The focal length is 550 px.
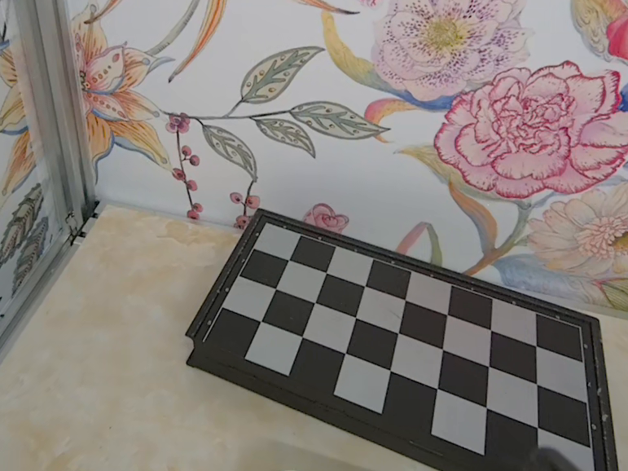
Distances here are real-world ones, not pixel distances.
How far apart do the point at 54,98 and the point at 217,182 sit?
0.180 metres

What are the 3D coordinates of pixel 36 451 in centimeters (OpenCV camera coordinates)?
(-20.1, 14.4, 39.3)

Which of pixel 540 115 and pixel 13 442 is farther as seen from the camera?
pixel 540 115

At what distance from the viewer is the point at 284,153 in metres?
0.537

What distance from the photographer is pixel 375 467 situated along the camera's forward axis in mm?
427

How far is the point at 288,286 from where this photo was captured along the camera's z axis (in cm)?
48.4

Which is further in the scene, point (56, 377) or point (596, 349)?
point (596, 349)

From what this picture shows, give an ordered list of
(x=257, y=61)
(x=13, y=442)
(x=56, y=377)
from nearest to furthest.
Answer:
(x=13, y=442) < (x=56, y=377) < (x=257, y=61)

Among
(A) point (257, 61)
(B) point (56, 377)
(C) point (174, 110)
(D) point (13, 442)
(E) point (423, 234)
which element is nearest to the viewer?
(D) point (13, 442)

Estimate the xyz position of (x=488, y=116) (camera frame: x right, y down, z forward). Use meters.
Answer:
(0.147, -0.098, 0.484)

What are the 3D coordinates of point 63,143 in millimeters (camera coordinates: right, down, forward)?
(-259, -89, 533)

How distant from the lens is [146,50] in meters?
0.484

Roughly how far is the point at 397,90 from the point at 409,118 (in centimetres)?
2.8

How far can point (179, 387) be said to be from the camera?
445mm

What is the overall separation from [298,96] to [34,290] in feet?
1.062

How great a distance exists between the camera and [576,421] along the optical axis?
435mm

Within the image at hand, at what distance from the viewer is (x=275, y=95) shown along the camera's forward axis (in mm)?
498

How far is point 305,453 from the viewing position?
1.397ft

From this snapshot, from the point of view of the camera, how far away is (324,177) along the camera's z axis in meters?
0.547

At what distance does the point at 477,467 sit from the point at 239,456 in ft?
0.540

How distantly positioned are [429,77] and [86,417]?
0.375 m

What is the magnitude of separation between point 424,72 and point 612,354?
0.289 meters

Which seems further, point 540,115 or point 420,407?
point 540,115
